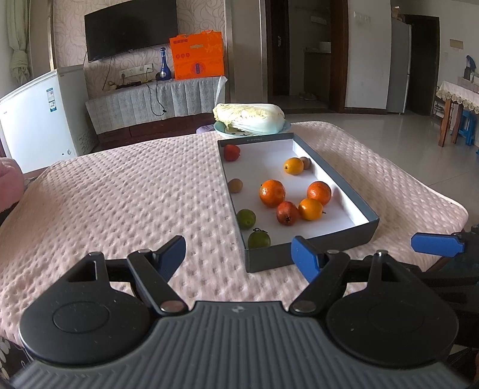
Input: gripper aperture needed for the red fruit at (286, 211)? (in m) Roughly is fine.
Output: 0.03
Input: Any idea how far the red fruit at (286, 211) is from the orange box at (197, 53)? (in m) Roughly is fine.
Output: 1.66
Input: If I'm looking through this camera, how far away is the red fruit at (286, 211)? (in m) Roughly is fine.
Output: 0.29
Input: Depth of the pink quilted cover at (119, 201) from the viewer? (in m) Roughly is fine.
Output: 0.37
